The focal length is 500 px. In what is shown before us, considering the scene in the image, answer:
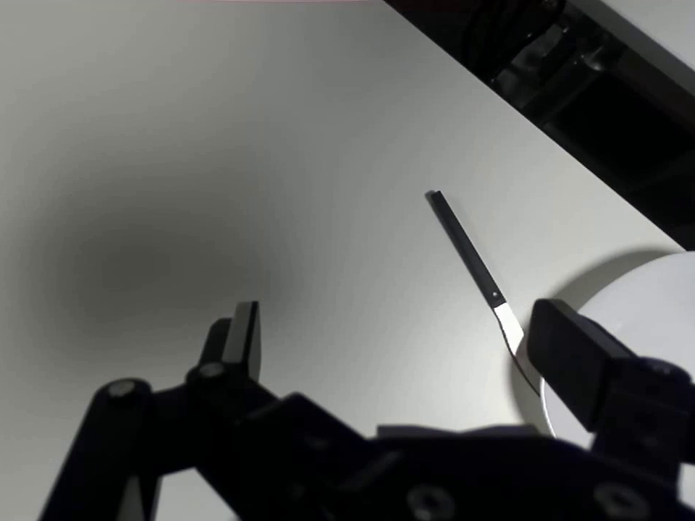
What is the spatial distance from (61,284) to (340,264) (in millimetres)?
265

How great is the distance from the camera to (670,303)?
443 millimetres

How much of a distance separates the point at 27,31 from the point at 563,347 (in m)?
0.558

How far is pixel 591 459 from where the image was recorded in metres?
0.084

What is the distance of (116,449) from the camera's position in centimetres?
8.6

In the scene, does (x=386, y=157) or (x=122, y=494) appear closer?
(x=122, y=494)

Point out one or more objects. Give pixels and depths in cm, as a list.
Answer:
- knife [483, 276]: 44.5 cm
- plate [681, 312]: 44.6 cm

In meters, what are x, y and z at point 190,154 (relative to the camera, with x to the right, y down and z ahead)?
(-0.149, -0.101, 0.458)

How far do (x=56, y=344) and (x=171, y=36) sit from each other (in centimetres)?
31.6

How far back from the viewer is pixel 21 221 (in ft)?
1.473

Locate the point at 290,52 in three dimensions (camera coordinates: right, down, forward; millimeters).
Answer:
(-55, -198, 469)

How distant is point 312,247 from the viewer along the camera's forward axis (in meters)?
0.451

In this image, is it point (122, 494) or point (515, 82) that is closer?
point (122, 494)

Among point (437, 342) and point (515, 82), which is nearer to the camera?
point (437, 342)

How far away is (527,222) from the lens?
1.496 ft

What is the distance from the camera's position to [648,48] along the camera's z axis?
1.531 ft

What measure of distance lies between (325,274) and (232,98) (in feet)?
0.625

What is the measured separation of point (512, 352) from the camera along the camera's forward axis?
443 mm
